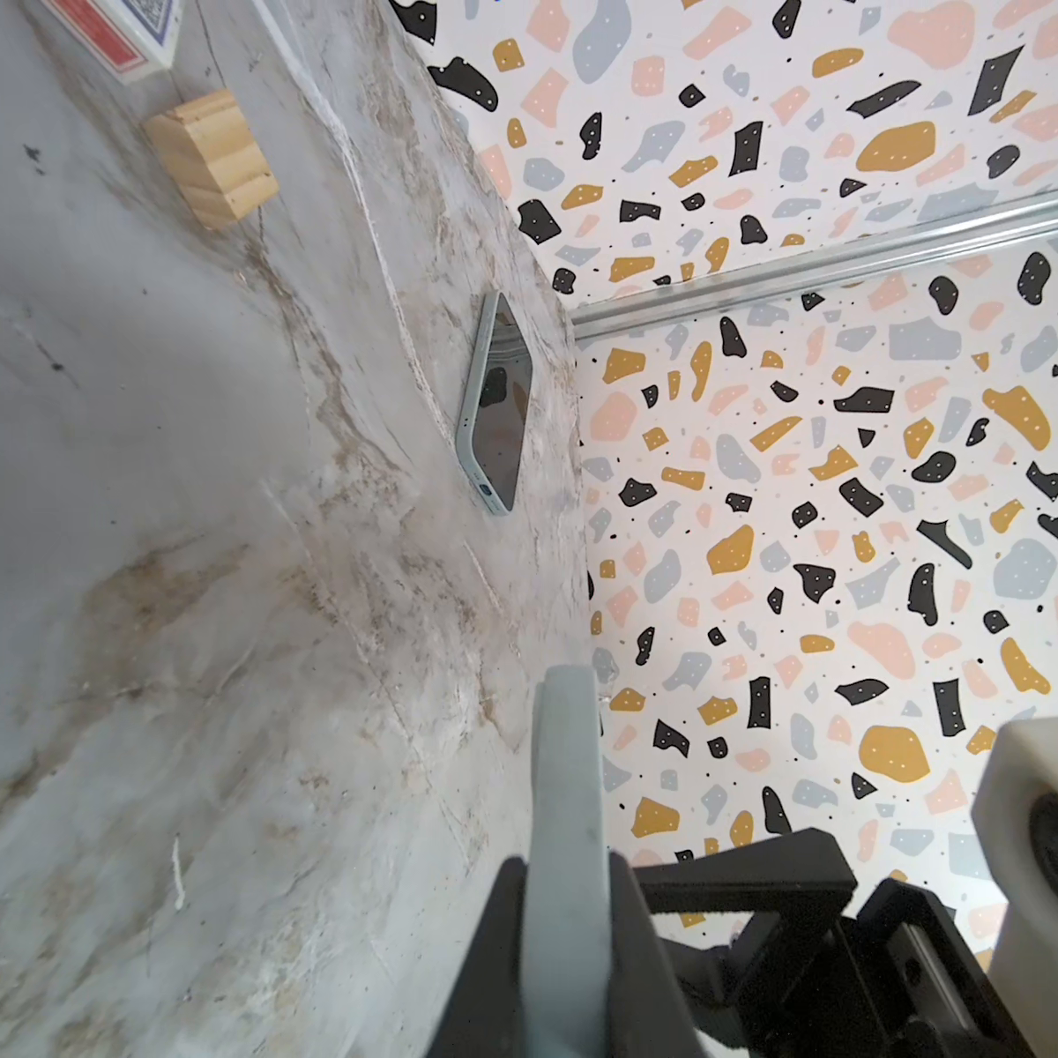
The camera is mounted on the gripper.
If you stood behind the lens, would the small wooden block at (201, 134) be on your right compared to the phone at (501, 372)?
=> No
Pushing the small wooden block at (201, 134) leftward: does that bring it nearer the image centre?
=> No
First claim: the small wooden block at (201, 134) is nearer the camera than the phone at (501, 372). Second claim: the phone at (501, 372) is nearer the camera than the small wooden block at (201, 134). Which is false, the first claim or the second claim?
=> The second claim
